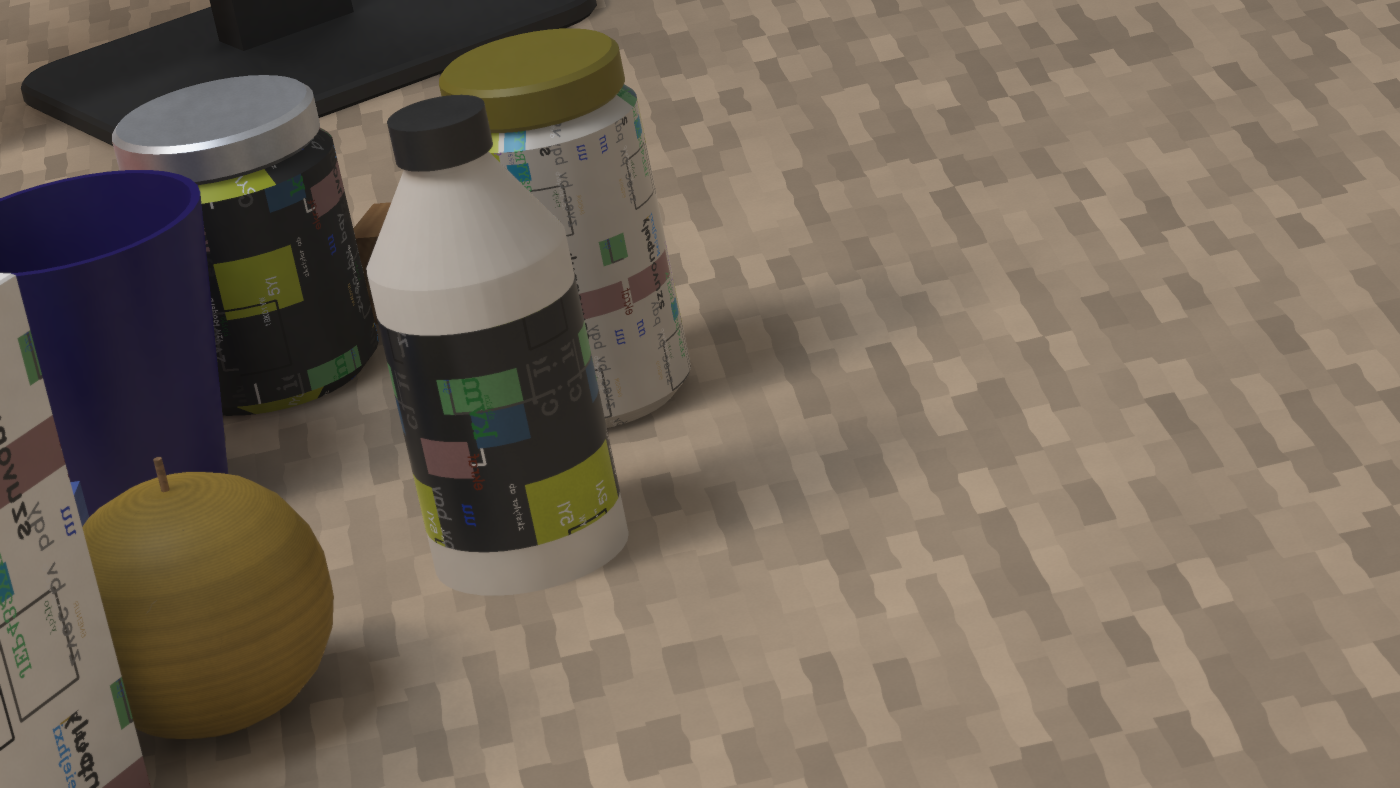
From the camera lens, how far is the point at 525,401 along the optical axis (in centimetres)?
130.0

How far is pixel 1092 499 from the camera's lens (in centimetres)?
131.0

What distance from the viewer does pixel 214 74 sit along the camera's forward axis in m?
1.843

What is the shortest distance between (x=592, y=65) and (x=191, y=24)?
565 millimetres

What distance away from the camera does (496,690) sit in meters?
1.264

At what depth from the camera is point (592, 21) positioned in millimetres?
1847

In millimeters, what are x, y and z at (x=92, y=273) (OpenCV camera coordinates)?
(-194, -38, 1370)

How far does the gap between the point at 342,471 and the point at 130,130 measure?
0.487ft

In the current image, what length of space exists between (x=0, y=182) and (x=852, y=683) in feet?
2.234

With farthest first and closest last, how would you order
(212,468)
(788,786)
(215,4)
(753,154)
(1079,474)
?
(215,4)
(753,154)
(212,468)
(1079,474)
(788,786)

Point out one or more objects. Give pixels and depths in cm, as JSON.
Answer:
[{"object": "cup", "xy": [120, 323], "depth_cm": 138.1}]

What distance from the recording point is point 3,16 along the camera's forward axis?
6.641 feet

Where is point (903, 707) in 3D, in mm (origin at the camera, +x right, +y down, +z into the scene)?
(57, 88, 1206)

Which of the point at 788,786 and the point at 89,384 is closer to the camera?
the point at 788,786

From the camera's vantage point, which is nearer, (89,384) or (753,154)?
(89,384)

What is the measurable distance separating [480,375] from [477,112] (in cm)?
7.9

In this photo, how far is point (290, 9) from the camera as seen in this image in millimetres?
1874

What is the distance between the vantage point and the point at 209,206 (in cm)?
146.4
